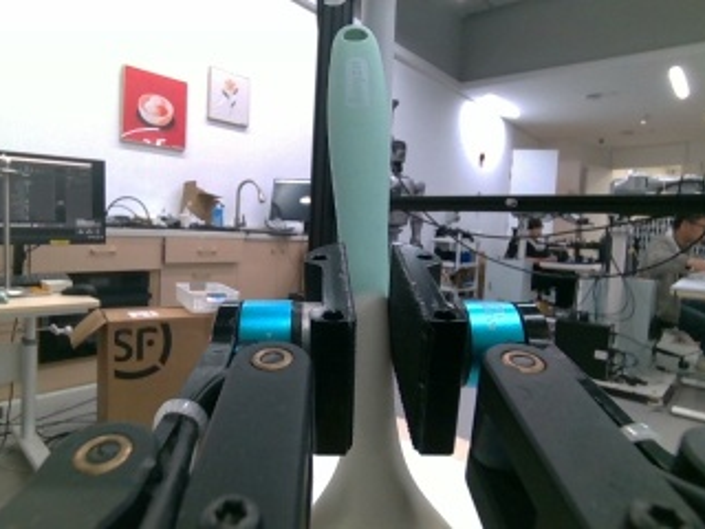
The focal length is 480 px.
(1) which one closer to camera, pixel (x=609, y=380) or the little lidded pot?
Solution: not in frame
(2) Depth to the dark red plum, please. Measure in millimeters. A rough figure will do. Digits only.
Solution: no dark red plum in this image
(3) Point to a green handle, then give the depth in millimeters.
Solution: (x=358, y=144), 118 mm
